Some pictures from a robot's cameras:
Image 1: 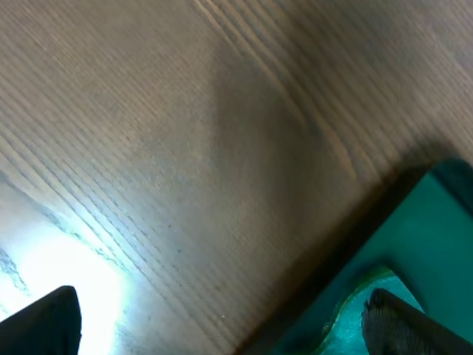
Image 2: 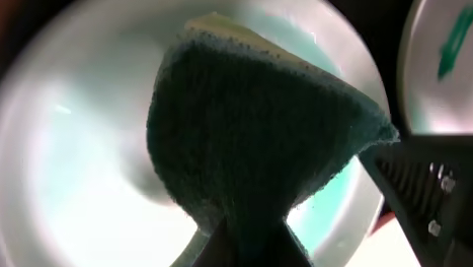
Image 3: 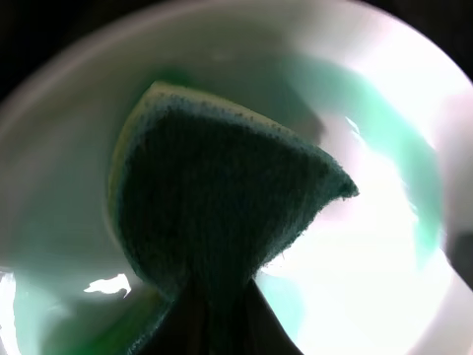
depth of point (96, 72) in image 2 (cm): 14.0
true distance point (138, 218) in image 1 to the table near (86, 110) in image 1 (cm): 9.0
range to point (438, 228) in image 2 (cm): 12.8
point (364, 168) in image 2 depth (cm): 18.6
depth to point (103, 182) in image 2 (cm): 15.4
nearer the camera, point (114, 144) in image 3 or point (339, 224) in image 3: point (114, 144) in image 3
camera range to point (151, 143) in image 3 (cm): 9.5
